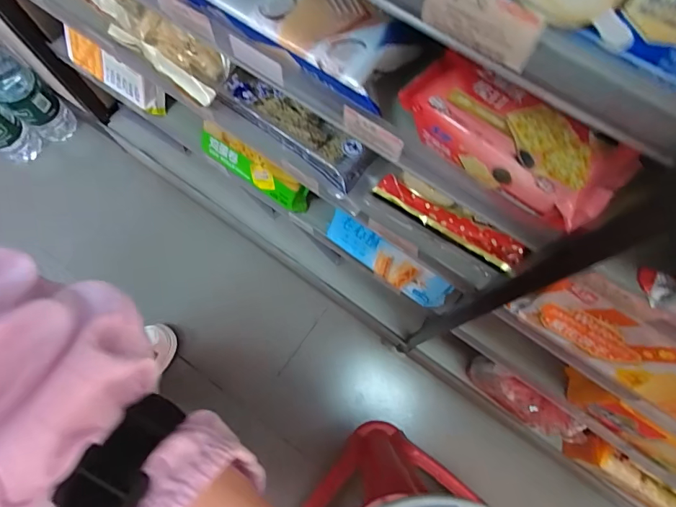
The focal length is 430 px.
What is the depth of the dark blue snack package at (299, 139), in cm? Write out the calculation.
Edge pixels: (228, 76), (359, 177)
Physical size ≈ 20.5 cm
Size in the image = √((359 - 228)² + (177 - 76)²) = 165 px
Depth = focal length · physical size / size in the image = 430 · 20.5 / 165 = 53.4 cm
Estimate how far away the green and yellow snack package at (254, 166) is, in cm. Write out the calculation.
Edge pixels: (201, 133), (307, 205)
Physical size ≈ 21.1 cm
Size in the image = √((307 - 201)² + (205 - 133)²) = 128 px
Depth = focal length · physical size / size in the image = 430 · 21.1 / 128 = 70.9 cm
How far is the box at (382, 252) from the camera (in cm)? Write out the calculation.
Edge pixels: (329, 222), (445, 301)
Physical size ≈ 21.6 cm
Size in the image = √((445 - 329)² + (301 - 222)²) = 140 px
Depth = focal length · physical size / size in the image = 430 · 21.6 / 140 = 66.3 cm
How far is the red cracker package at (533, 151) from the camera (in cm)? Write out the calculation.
Edge pixels: (408, 83), (611, 199)
Physical size ≈ 17.0 cm
Size in the image = √((611 - 408)² + (199 - 83)²) = 234 px
Depth = focal length · physical size / size in the image = 430 · 17.0 / 234 = 31.2 cm
